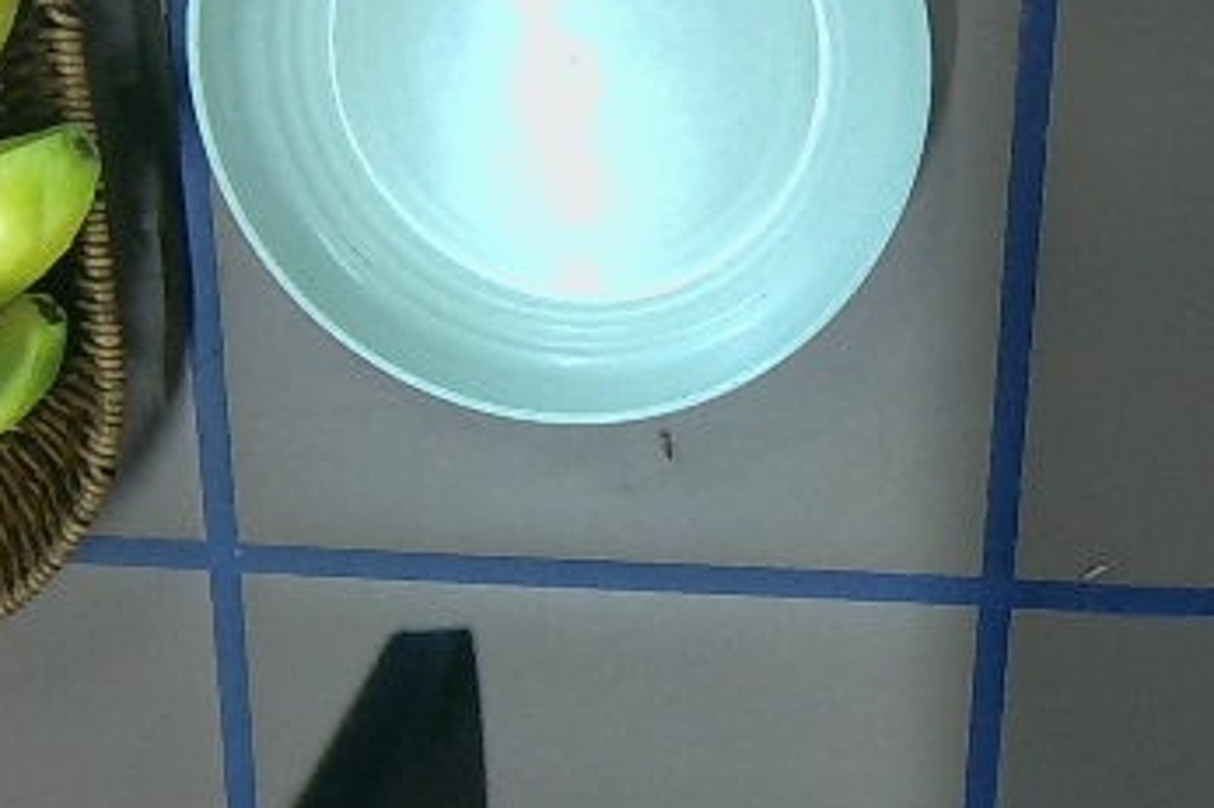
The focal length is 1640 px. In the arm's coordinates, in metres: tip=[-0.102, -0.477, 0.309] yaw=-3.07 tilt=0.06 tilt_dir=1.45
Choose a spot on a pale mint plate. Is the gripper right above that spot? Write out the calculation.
Pale mint plate: at (561, 36)
Where the gripper would land: (929, 119)
Offset right in the picture ≈ -0.100 m
Offset up in the picture ≈ 0.022 m
Picture right, in the arm's axes = (cos(yaw), sin(yaw)) = (cos(-3.07), sin(-3.07)) = (-0.997, -0.072)
Picture up, in the arm's axes = (-sin(yaw), cos(yaw)) = (0.072, -0.997)
Move = offset right × picture right + offset up × picture up = -0.100 × (-0.997, -0.072) + 0.022 × (0.072, -0.997) = (0.101, -0.015) m
Target = tip + move = (-0.102, -0.477) + (0.101, -0.015) = (-0.001, -0.492) m
Distance to move = √(0.101² + (-0.015)²) = 0.102 m
Lined up (within 0.02 m)? 0.102 ≥ 0.02, so no
